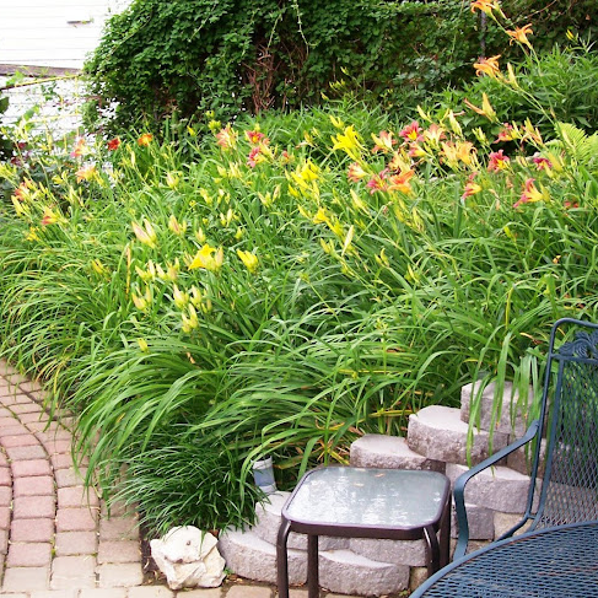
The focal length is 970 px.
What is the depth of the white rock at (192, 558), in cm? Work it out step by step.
Endpoints: (152, 557), (223, 558)
Physical size ≈ 25.4 cm
Size in the image = √((223 − 152)² + (558 − 557)²) = 71 px
Depth = focal length × physical size / size in the image = 970 × 25.4 / 71 = 347.0 cm
